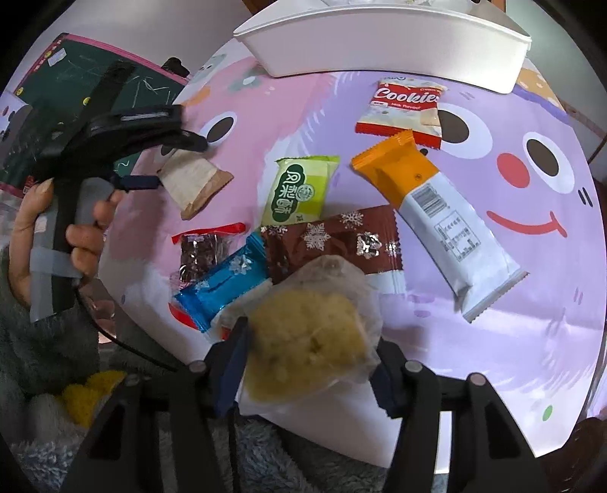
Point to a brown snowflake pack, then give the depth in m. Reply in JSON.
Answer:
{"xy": [334, 238], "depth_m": 0.128}

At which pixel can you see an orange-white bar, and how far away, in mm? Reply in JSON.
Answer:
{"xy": [436, 212], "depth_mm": 115}

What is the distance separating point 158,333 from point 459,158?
1.015 ft

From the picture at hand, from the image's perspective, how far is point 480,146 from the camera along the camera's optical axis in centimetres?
12.7

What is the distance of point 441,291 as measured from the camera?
0.122m

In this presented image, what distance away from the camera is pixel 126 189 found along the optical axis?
199mm

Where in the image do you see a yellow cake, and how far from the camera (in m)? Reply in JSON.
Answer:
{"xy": [307, 334], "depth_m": 0.092}

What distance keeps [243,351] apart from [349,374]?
0.047 m

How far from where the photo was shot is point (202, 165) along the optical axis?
207mm

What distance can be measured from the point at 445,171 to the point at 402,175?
0.042 metres

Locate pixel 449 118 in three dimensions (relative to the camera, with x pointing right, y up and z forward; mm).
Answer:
(123, 121, 140)

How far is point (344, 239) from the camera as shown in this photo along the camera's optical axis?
0.418 feet

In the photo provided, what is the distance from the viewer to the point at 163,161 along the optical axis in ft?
0.887

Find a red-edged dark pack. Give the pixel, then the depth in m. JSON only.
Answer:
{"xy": [200, 250], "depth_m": 0.170}

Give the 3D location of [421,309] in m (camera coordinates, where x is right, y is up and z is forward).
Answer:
(0.070, -0.029, 0.124)

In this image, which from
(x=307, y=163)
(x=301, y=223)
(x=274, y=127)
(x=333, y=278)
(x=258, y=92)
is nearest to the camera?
(x=333, y=278)

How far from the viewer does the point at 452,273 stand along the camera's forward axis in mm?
112

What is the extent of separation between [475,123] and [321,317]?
20.1 cm

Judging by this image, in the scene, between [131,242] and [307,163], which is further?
[131,242]

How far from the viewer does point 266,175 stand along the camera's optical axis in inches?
7.38

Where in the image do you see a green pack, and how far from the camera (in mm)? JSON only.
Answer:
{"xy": [299, 193], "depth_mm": 151}

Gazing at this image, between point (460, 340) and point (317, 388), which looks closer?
point (317, 388)

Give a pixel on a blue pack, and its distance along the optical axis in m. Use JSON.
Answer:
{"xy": [224, 280], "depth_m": 0.142}
